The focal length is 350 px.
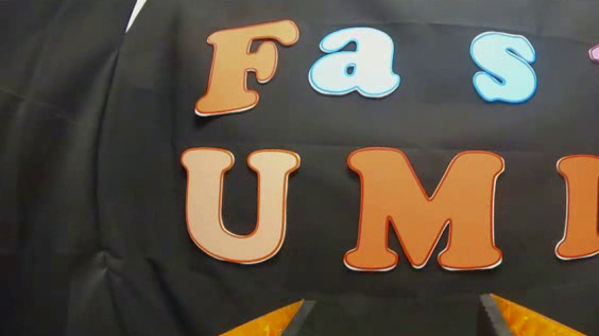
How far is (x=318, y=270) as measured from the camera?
2.467 feet

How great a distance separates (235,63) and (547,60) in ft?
2.98

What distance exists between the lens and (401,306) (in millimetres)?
689

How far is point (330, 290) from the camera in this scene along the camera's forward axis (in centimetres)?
73.7

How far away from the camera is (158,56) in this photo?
103.7cm

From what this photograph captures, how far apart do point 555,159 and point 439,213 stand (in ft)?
1.07

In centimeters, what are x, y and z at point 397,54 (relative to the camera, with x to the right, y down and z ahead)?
(25.3, -34.9, 83.7)

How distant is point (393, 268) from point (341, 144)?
0.35 meters

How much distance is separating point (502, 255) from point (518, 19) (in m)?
0.79

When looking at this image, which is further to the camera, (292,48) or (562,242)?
(292,48)

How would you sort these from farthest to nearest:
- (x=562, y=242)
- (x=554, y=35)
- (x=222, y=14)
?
(x=222, y=14) > (x=554, y=35) > (x=562, y=242)

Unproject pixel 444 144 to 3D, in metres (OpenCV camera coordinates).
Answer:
(0.327, -0.059, 0.717)

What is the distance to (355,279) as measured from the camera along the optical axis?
727 mm

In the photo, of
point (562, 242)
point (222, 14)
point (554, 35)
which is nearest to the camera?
point (562, 242)

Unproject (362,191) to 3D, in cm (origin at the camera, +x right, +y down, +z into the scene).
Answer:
(13.8, 5.9, 74.1)

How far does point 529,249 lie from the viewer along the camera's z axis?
2.011ft

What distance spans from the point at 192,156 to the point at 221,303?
43.9 cm

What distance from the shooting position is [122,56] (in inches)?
41.42

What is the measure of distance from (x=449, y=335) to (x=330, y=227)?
40.6cm

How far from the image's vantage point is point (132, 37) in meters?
1.10

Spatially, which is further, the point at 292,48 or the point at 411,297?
the point at 292,48

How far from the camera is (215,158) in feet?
2.82

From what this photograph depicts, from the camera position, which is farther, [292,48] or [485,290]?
[292,48]
